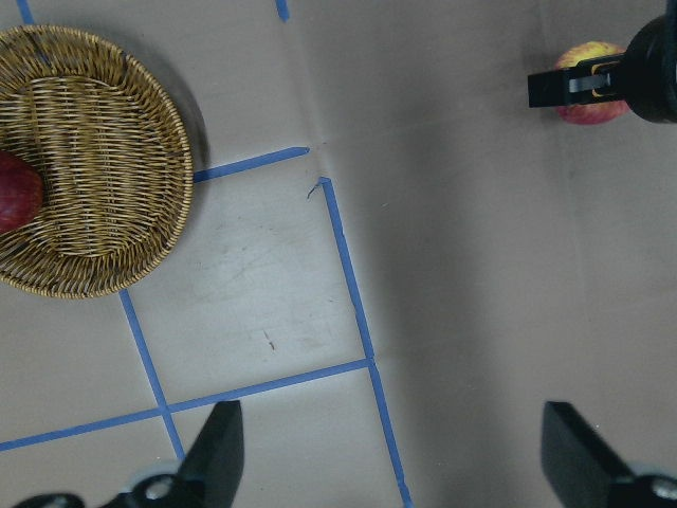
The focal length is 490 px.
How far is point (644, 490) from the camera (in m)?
0.100
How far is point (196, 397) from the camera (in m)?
0.537
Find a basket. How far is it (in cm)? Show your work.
Position in the image: (86, 115)
Endpoints: (96, 36), (96, 295)
Apparent span = 295 − 36 = 259 px
True span ≈ 23.7 cm
Depth = focal length × true span ÷ apparent span = 490 × 23.7 ÷ 259 = 44.8 cm
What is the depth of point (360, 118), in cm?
47.9
